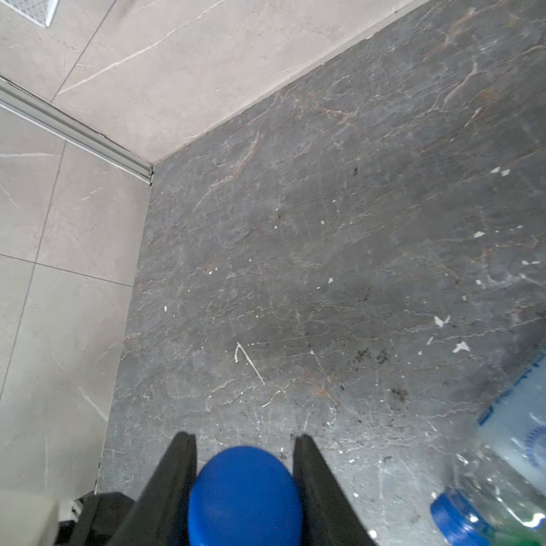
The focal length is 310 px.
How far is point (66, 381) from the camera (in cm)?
64.9
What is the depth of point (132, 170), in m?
0.767
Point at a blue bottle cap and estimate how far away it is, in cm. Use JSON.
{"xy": [245, 501], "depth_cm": 6.9}
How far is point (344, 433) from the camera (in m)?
0.298
